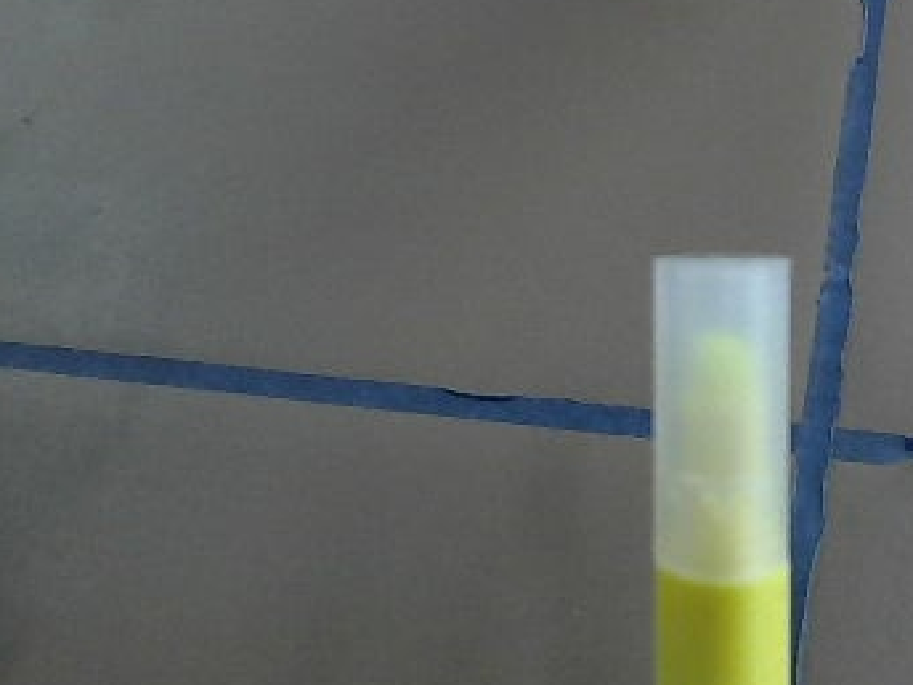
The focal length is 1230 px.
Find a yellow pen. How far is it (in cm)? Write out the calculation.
Position in the image: (723, 306)
Endpoints: (656, 597), (789, 597)
Size in the image = 789 - 656 = 133 px
Actual size ≈ 1.4 cm
Depth = focal length · actual size / size in the image = 1230 · 1.4 / 133 = 12.9 cm
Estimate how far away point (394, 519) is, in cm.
33.9
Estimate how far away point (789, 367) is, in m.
0.353
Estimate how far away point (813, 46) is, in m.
0.443
